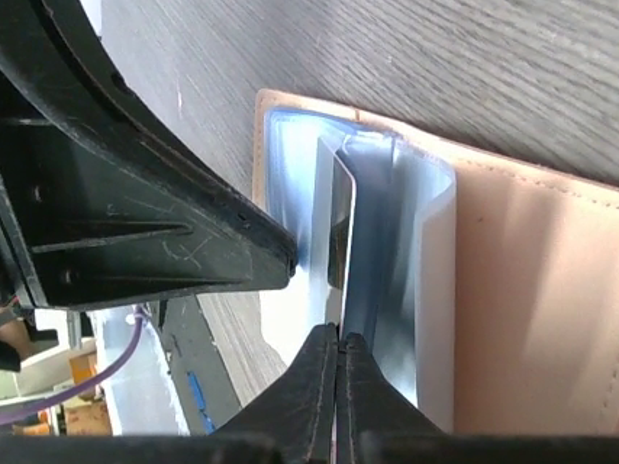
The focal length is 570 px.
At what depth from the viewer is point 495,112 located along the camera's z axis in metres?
0.119

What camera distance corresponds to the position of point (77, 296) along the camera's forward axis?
7.48 inches

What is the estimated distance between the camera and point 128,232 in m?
0.181

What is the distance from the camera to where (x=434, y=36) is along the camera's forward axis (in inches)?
5.36

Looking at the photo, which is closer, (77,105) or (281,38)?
(77,105)

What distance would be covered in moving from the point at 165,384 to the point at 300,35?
0.344 metres

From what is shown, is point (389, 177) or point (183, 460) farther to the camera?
point (389, 177)

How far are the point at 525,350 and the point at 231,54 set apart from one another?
20.2cm

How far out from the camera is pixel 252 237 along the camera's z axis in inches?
7.25

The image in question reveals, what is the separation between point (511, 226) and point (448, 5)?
5.4 cm

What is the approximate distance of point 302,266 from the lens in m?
0.189

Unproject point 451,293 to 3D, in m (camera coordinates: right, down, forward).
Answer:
(0.034, 0.015, 0.131)

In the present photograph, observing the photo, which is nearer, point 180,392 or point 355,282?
point 355,282

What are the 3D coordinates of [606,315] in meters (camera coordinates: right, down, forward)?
(0.052, 0.014, 0.095)

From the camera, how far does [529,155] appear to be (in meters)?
0.112

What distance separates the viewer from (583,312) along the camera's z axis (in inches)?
3.89

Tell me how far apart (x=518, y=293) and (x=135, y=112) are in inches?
5.11

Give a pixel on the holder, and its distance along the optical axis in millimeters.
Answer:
[548,302], 106 millimeters

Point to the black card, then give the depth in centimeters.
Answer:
(337, 237), 15.9 centimeters
